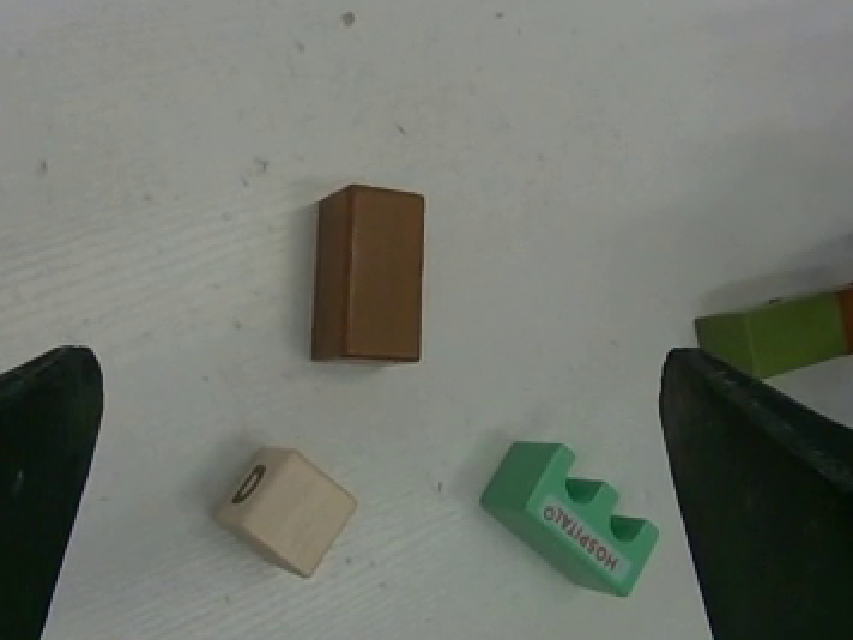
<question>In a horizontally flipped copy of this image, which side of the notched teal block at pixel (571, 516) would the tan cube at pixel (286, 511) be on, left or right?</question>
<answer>Right.</answer>
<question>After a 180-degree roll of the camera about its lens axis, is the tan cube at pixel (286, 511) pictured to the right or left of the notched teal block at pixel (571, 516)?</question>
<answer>Right.</answer>
